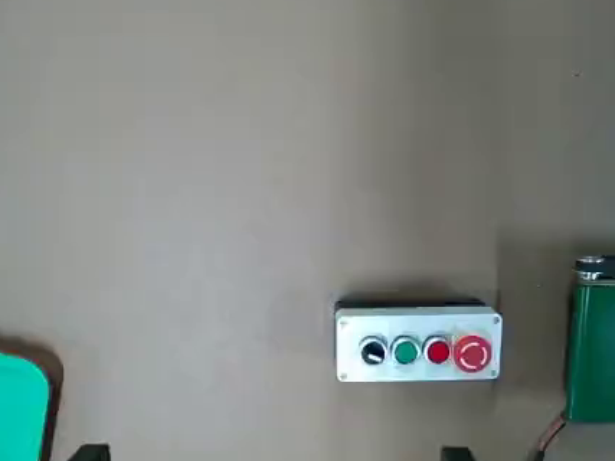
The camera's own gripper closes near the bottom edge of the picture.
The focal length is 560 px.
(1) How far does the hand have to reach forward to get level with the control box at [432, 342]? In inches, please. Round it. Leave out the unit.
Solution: 16
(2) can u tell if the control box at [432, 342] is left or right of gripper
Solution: right
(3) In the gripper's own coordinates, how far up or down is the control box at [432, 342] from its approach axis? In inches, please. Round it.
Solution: down: 3
